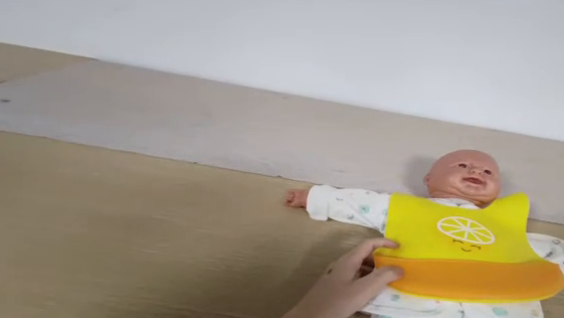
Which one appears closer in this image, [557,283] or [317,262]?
[557,283]

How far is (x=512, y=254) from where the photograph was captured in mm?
282

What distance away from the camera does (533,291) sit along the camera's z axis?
23.7 centimetres

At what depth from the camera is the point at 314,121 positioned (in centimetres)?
72.4

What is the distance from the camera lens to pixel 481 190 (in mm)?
369

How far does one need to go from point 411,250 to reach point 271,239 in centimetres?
19.5

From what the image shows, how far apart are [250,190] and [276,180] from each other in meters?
0.045

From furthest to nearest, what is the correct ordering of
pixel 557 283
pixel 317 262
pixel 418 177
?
pixel 418 177 → pixel 317 262 → pixel 557 283

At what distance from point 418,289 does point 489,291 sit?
0.244ft

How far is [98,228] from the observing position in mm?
491

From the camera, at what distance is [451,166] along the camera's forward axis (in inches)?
16.18

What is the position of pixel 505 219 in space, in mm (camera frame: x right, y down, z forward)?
(279, 100, 333)

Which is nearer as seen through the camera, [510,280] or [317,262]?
[510,280]

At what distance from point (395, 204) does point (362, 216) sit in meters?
0.051

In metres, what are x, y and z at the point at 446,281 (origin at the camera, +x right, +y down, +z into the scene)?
(0.157, 0.163, 0.270)

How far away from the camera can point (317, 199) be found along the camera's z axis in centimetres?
46.3

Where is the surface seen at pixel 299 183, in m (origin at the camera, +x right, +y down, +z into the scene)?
(0.026, 0.051, 0.539)

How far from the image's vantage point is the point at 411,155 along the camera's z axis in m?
0.604

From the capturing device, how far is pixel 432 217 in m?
0.353

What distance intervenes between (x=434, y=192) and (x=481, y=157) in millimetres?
99

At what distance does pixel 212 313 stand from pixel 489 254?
12.33 inches

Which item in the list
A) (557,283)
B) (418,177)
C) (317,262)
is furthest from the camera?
(418,177)
